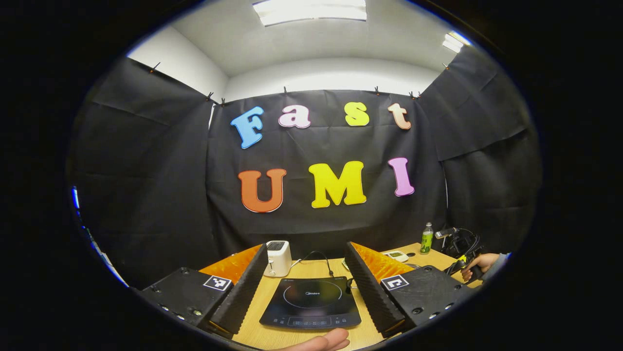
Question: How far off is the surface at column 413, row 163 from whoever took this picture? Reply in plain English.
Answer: The range from the camera to the surface at column 413, row 163 is 34.6 in.

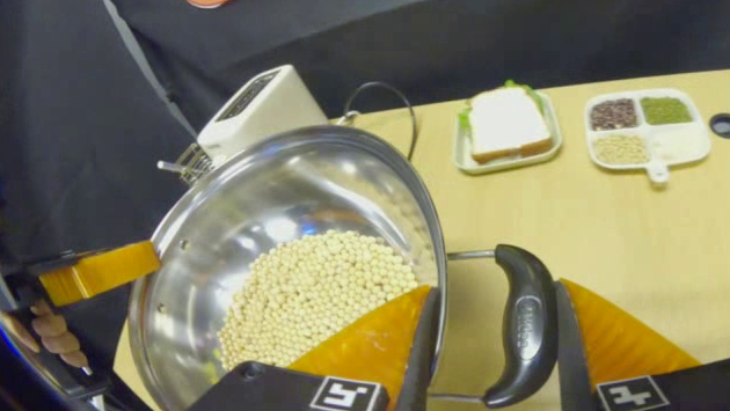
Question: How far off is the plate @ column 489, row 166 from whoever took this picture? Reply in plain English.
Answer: The range from the camera to the plate @ column 489, row 166 is 18.2 in.

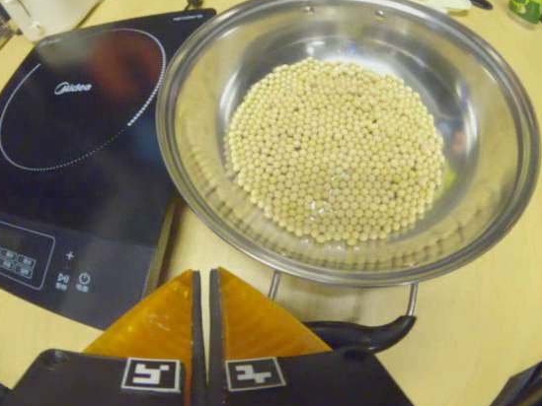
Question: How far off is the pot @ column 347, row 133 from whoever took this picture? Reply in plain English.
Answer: The range from the camera to the pot @ column 347, row 133 is 10.0 in.

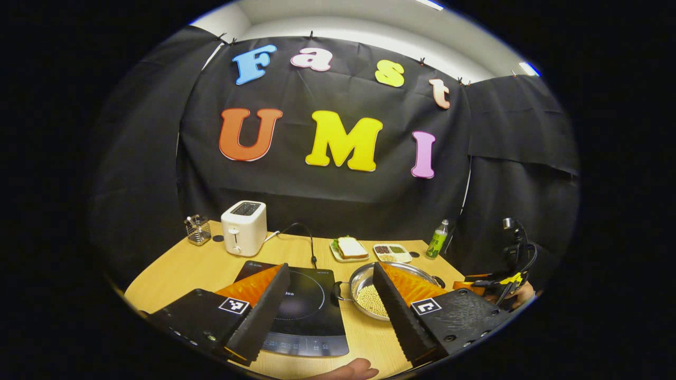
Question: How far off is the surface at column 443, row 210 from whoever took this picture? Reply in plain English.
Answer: The range from the camera to the surface at column 443, row 210 is 33.8 in.

